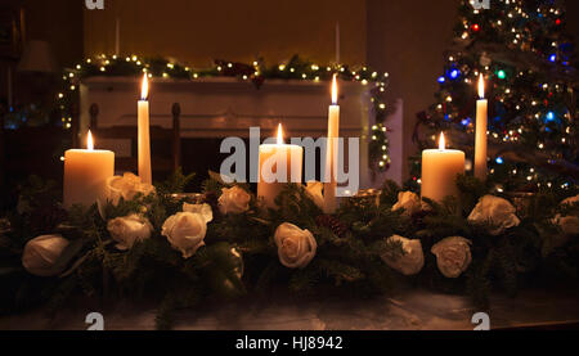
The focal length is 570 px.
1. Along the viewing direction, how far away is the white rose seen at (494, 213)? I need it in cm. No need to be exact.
93cm
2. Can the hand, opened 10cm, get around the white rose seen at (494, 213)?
yes
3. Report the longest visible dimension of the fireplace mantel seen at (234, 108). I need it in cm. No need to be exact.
143cm
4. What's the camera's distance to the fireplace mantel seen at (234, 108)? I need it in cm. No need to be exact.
283cm
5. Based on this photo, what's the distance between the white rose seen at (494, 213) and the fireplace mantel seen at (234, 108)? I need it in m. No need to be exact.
2.03m
